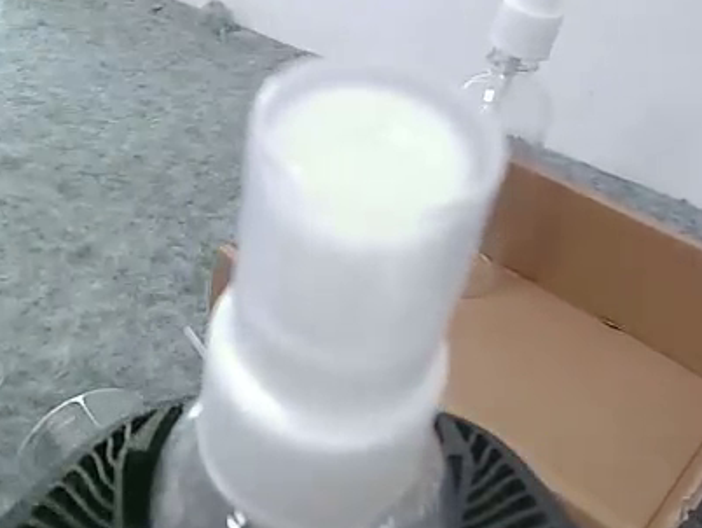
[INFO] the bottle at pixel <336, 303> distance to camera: 2.9 inches
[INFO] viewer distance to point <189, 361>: 11.7 inches
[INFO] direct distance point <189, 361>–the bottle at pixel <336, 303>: 9.2 inches
